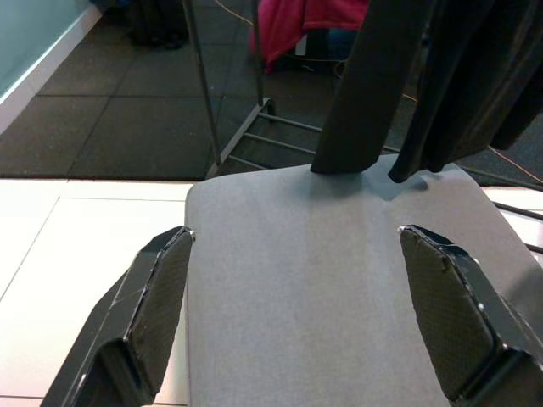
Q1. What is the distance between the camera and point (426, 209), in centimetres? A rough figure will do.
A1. That's 56 centimetres.

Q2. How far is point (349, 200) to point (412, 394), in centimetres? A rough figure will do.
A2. They're about 29 centimetres apart.

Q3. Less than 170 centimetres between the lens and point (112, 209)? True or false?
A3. true

